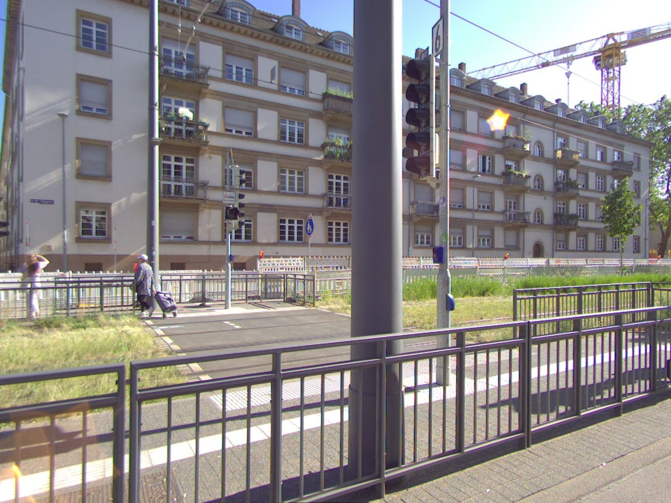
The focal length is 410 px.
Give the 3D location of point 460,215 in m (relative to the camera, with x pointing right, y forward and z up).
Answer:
(10.52, 35.21, 2.93)

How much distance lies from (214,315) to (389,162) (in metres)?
8.55

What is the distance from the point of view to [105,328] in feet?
26.5

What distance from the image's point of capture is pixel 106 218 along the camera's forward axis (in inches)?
849

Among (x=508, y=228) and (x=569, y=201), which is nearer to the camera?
(x=508, y=228)

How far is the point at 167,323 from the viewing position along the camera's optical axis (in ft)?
29.4

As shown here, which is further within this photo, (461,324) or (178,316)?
(178,316)

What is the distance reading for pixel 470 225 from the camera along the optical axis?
3581cm

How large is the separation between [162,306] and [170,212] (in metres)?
14.6

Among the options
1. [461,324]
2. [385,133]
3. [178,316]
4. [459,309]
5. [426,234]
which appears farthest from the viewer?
[426,234]

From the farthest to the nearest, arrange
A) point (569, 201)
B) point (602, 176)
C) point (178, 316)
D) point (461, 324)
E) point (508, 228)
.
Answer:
point (602, 176)
point (569, 201)
point (508, 228)
point (178, 316)
point (461, 324)

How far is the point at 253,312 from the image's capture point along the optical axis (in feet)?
36.9

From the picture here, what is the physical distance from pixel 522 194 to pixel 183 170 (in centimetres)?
3081

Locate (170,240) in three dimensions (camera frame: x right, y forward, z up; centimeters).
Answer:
(-941, 2326, 59)

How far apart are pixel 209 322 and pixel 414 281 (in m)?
8.58

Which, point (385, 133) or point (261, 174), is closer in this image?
point (385, 133)

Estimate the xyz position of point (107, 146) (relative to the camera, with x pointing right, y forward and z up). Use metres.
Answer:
(-12.07, 21.63, 5.33)

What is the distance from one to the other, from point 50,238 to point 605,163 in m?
53.1

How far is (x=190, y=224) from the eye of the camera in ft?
78.9

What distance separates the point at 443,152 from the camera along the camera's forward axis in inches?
198

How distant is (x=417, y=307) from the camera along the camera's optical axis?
415 inches

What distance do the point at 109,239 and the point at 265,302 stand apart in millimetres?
13299

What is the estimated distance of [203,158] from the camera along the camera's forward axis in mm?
24256
